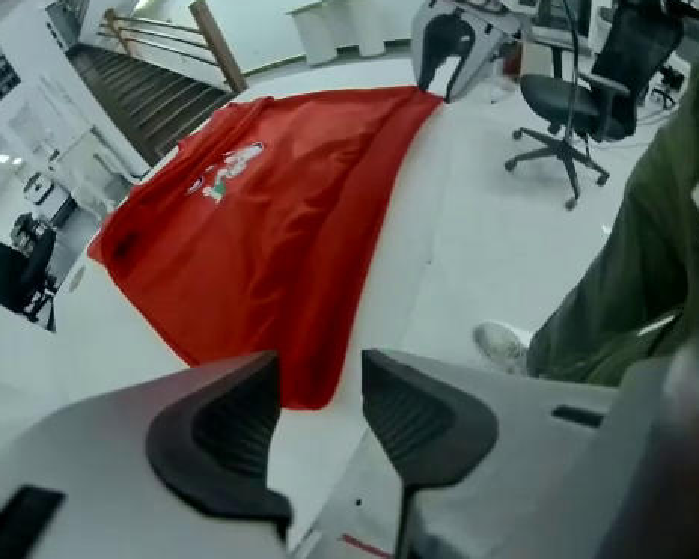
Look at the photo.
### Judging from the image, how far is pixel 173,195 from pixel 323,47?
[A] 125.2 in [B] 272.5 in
A

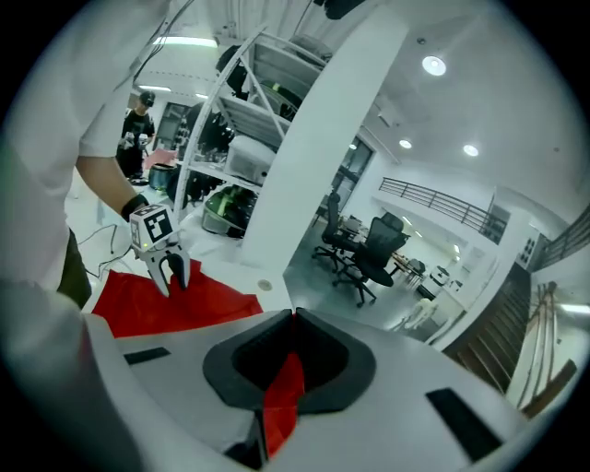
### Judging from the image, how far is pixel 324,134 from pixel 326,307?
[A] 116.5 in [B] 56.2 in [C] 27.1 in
B

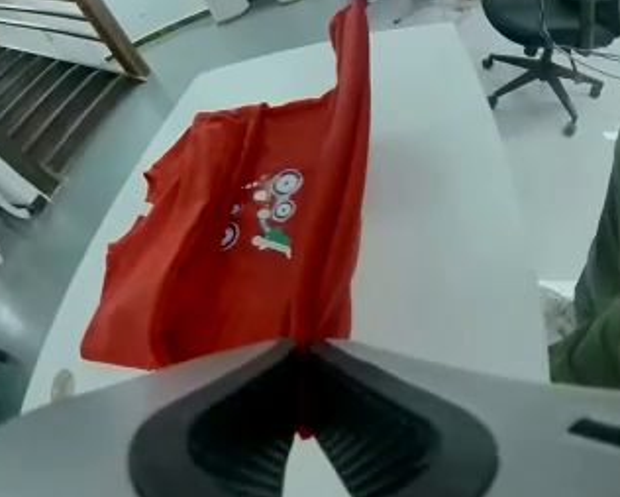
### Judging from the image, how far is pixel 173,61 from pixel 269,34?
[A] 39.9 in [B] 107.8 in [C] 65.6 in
A

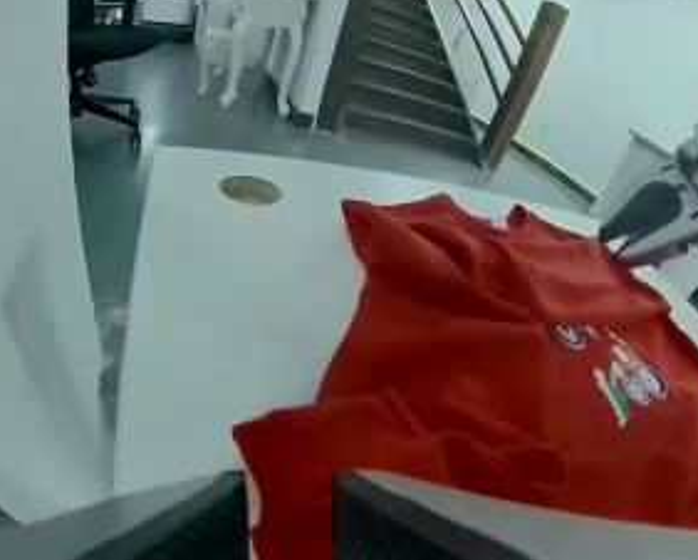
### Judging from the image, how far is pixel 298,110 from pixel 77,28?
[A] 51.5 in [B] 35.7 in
A

